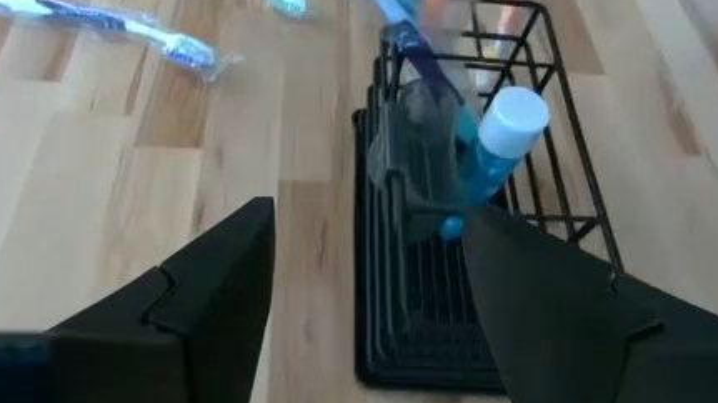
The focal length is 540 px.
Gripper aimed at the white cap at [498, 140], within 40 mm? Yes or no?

No

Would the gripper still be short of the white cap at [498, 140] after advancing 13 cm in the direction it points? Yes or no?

No

